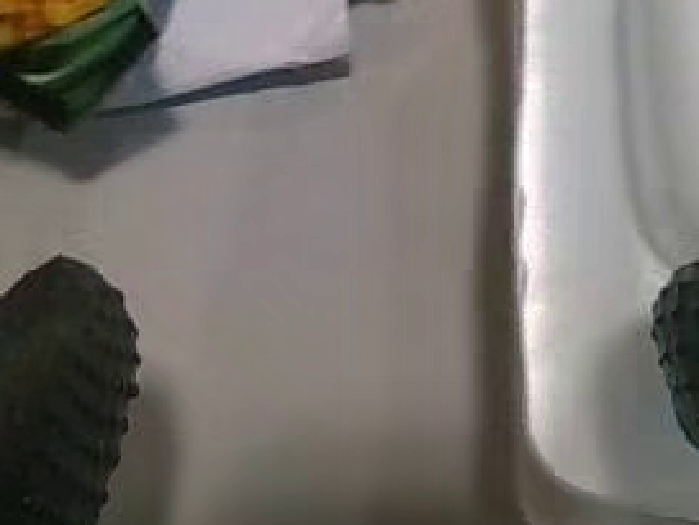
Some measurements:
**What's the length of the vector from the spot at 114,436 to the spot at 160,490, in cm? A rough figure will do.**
6cm

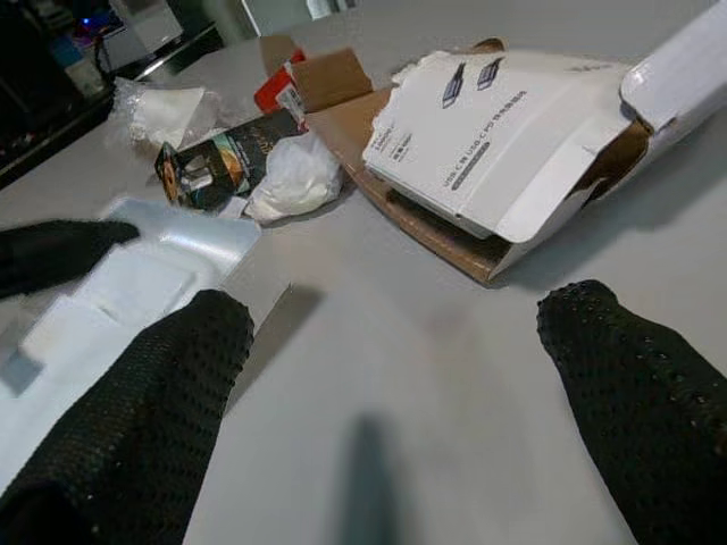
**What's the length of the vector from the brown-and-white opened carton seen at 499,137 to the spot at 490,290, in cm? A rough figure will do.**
6cm

